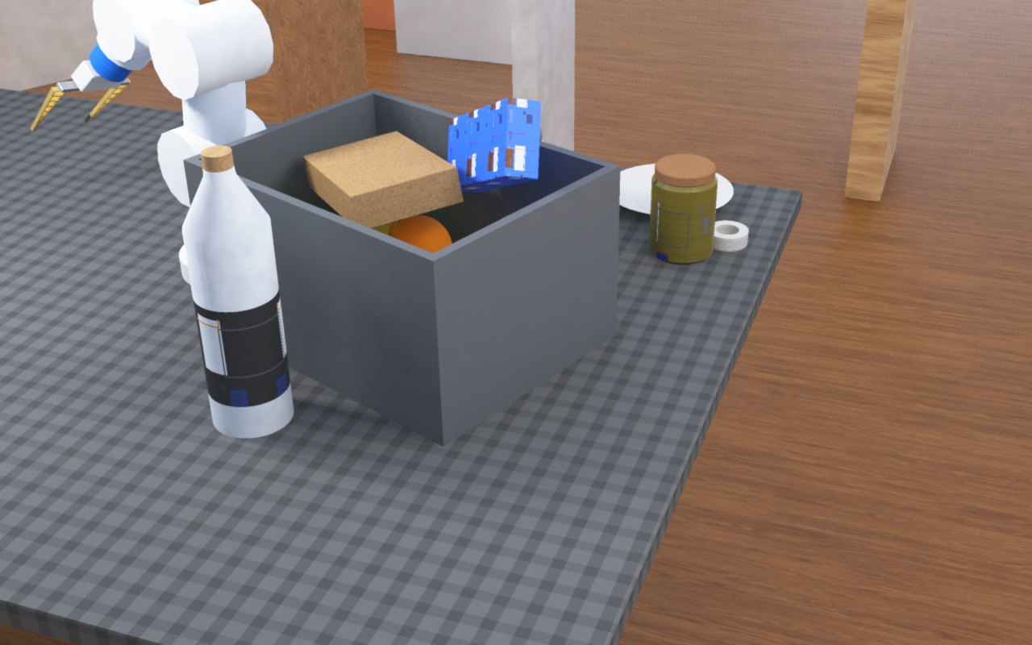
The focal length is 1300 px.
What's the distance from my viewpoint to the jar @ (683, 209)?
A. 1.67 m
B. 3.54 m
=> A
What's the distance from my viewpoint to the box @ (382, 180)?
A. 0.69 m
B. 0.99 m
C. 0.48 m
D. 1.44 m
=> D
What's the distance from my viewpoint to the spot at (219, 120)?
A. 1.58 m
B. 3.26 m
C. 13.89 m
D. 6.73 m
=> A
